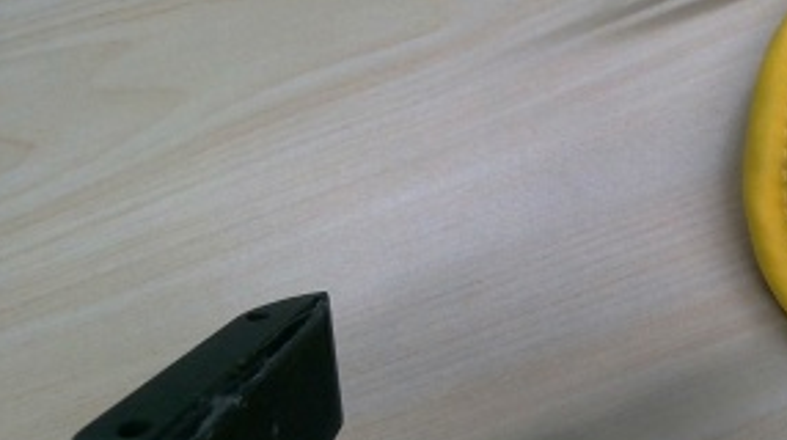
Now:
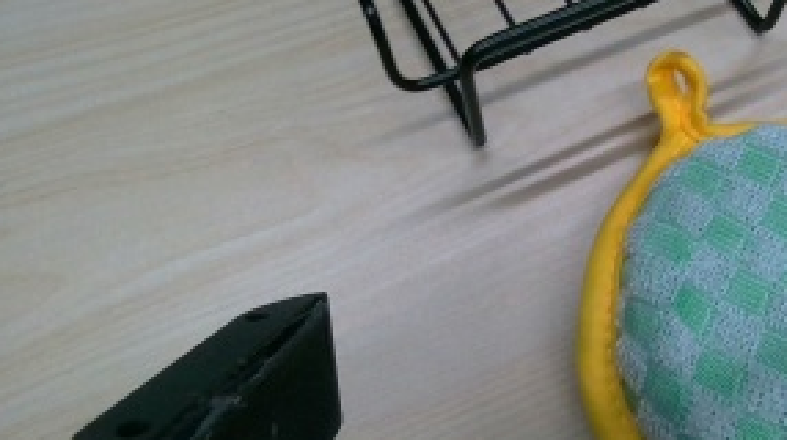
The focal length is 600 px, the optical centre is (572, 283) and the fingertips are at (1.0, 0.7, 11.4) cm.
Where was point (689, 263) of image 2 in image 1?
out of view
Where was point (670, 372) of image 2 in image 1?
out of view
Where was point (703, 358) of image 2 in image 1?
out of view
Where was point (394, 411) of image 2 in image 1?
[530, 238]
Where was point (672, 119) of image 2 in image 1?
out of view
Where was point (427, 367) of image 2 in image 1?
[566, 194]
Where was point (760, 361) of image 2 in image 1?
out of view
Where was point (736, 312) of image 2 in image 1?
out of view
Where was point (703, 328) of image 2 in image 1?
out of view
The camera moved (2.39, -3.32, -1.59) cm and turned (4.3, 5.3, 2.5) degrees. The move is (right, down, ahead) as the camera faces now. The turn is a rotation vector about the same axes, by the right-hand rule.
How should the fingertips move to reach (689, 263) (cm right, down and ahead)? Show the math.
In image 1: out of view, so can't triangulate
Depth ≈ 14.5 cm
Right of the camera = (x − centre x) × depth ÷ focal length = (689 − 572) × 14.5 ÷ 600 = 2.8 cm
Down from the camera = (y − centre y) × depth ÷ focal length = (263 − 283) × 14.5 ÷ 600 = -0.5 cm
Offset = (right, down, depth) − fingertips = (2.8, -0.5, 14.5) − (1.0, 0.7, 11.4) = (1.8, -1.2, 3.1) cm
Between the fingers? no
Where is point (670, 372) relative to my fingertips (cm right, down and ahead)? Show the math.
In image 1: out of view, so can't triangulate
Depth ≈ 13.4 cm
Right of the camera = (x − centre x) × depth ÷ focal length = (670 − 572) × 13.4 ÷ 600 = 2.2 cm
Down from the camera = (y − centre y) × depth ÷ focal length = (372 − 283) × 13.4 ÷ 600 = 2.0 cm
Offset = (right, down, depth) − fingertips = (2.2, 2.0, 13.4) − (1.0, 0.7, 11.4) = (1.2, 1.3, 2.0) cm
Between the fingers? no
